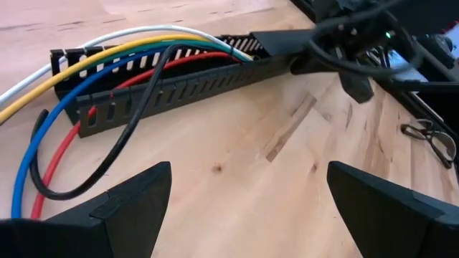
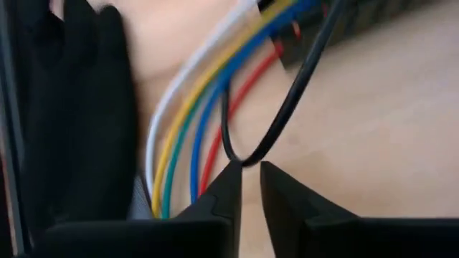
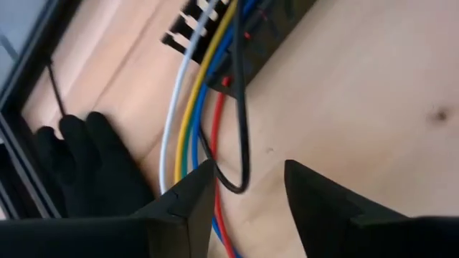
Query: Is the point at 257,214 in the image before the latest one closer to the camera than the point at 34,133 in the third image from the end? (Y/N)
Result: Y.
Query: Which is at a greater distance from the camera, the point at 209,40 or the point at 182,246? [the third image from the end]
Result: The point at 209,40.
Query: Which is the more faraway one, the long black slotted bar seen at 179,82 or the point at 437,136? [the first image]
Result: The point at 437,136.
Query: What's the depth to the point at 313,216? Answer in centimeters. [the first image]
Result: Approximately 25.3 cm.
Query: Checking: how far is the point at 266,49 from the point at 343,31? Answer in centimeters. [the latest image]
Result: Approximately 5.2 cm.
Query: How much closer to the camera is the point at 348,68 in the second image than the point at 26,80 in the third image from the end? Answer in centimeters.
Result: 3.2 cm.
